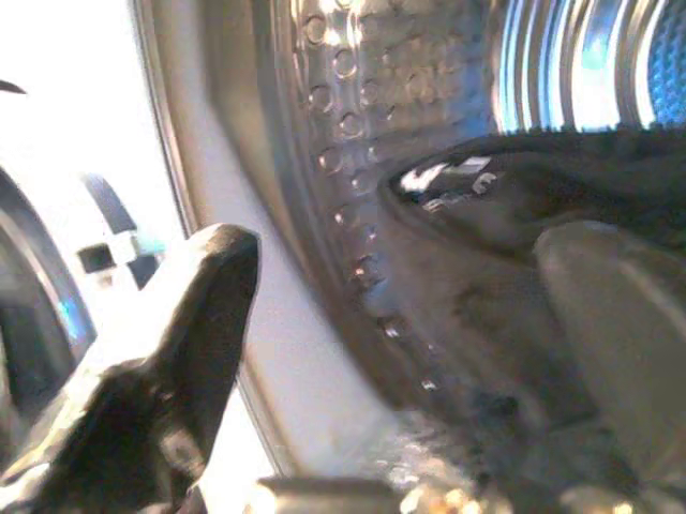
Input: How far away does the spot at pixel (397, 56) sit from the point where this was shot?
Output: 0.416 m
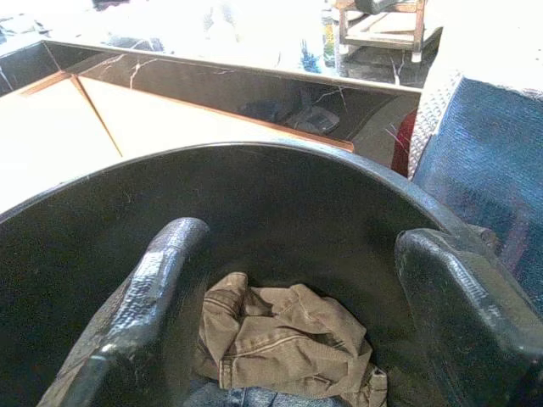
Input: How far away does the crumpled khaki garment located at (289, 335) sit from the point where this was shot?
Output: 0.266 m
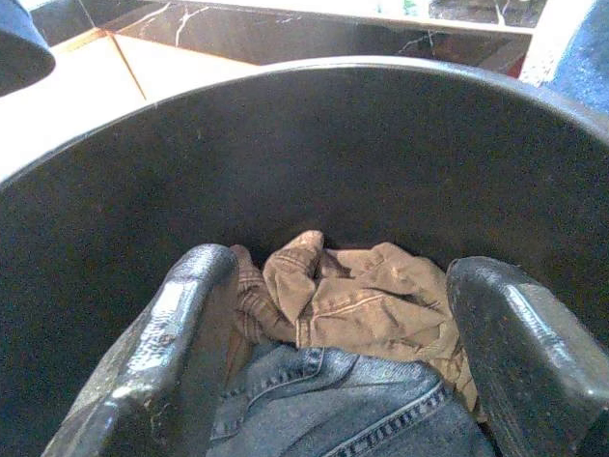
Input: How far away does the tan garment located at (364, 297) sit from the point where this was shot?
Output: 0.273 m
